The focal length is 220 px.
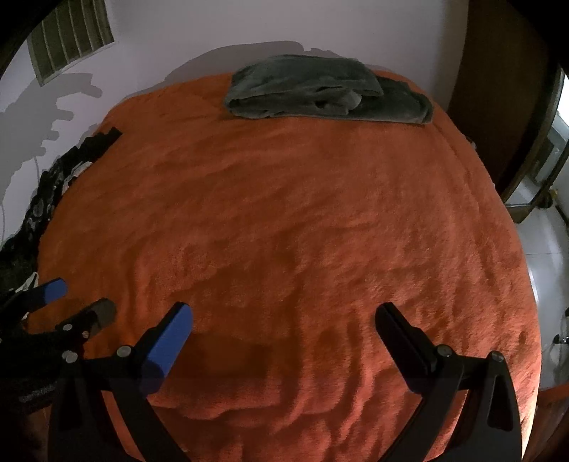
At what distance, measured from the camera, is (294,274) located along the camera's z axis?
0.274 meters

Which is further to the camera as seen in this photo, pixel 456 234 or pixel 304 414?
pixel 456 234

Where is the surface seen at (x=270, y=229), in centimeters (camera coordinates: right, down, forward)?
(-1.9, -1.3, 30.7)

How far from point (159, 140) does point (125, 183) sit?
0.154 m

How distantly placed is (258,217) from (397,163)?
0.284m

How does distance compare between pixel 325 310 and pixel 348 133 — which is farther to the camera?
pixel 348 133

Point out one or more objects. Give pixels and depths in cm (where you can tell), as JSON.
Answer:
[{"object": "dark patterned garment", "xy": [42, 198]}, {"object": "orange bed cover", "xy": [285, 220], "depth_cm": 31.4}, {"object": "grey folded blanket", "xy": [327, 91], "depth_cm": 39.8}, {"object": "vent", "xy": [72, 41]}]

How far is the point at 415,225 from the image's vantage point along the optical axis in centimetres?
29.9

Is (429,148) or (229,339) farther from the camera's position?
(429,148)

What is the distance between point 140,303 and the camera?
25.5 cm

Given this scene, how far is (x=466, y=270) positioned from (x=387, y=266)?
5.93 inches

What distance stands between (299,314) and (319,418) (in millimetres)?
132

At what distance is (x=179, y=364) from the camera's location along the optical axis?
0.715 feet

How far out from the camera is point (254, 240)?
300mm

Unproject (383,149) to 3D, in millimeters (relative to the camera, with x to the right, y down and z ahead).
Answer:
(200, -179, 384)

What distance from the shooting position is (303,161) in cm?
37.3

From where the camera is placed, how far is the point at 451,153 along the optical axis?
1.259 ft

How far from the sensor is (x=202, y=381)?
0.208 metres
